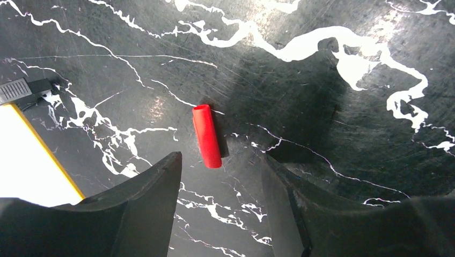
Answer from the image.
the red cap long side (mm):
43
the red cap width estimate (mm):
13
